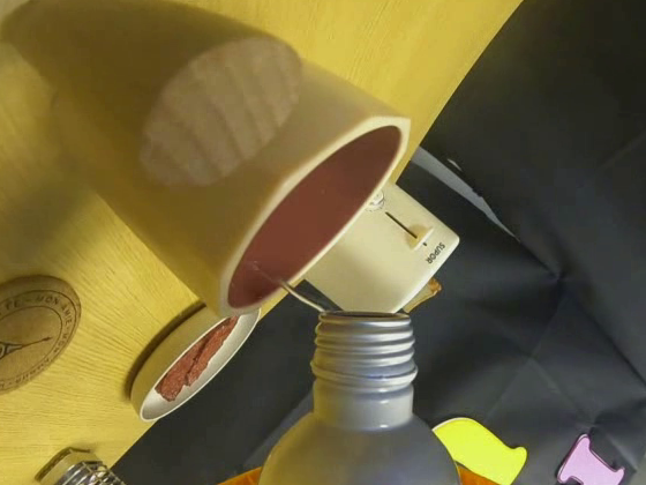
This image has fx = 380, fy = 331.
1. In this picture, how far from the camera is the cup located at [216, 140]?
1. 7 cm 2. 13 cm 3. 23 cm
1.
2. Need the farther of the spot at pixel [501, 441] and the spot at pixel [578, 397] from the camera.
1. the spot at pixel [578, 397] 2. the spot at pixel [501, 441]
1.
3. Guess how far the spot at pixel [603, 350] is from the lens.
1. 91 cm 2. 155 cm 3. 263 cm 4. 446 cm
1.
